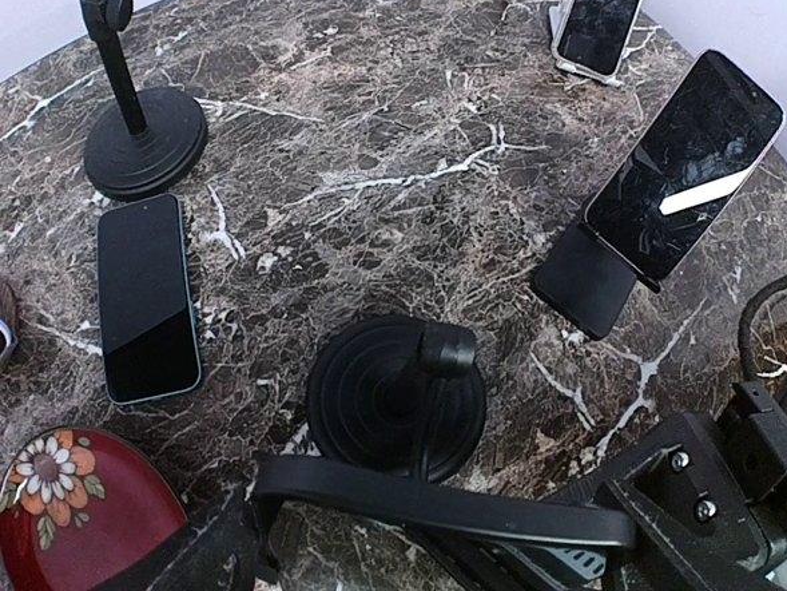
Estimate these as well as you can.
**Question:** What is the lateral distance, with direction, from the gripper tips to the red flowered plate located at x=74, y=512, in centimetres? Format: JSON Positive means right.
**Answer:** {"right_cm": -22.1}

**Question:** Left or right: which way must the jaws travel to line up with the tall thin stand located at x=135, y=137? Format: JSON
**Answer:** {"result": "left"}

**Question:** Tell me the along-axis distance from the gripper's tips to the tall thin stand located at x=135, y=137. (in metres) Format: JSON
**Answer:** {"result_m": 0.258}

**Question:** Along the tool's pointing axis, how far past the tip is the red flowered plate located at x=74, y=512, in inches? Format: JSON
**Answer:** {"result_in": 2.5}

